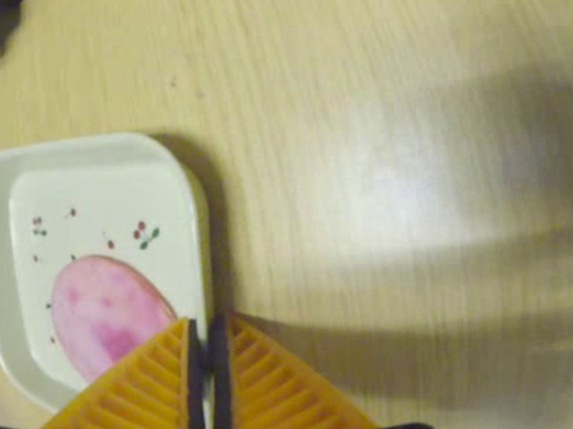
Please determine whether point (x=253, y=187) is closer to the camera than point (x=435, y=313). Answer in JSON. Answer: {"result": false}
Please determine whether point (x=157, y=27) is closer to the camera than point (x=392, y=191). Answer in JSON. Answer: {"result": false}
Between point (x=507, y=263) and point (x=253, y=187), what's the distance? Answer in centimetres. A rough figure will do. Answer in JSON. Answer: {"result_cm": 8}
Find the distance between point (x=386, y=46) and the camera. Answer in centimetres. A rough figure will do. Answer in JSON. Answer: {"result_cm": 12}
